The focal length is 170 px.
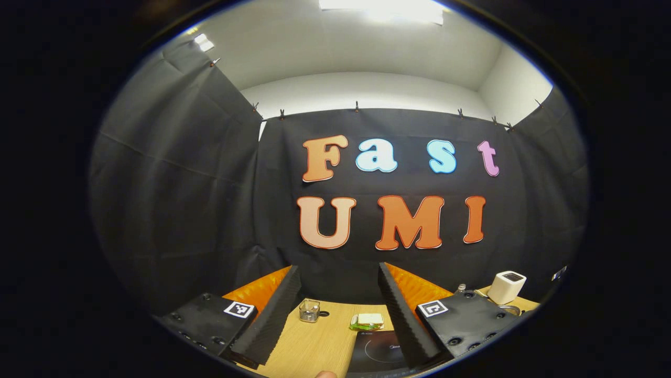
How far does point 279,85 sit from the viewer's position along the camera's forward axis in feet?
9.40

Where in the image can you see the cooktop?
(380, 354)

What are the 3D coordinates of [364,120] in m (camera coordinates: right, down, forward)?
(0.213, -0.591, 1.119)

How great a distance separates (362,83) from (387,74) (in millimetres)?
663

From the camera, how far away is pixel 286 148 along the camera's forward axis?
1.13 m

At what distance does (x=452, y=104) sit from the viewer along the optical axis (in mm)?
2123

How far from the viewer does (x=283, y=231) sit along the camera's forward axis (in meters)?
0.95

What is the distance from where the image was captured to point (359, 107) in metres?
1.20

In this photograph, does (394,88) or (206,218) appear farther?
(394,88)

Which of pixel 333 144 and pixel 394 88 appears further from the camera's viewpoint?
pixel 394 88

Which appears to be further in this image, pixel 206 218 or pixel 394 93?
pixel 394 93

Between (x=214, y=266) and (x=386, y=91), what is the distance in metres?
3.35

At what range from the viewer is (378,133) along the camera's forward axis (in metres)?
1.04

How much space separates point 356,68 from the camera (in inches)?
97.77

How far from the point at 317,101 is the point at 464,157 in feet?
8.52

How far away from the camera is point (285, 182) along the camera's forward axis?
1.04m

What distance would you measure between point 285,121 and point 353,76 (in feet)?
8.05

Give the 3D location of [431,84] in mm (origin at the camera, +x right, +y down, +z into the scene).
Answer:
(1917, -2412, 2268)
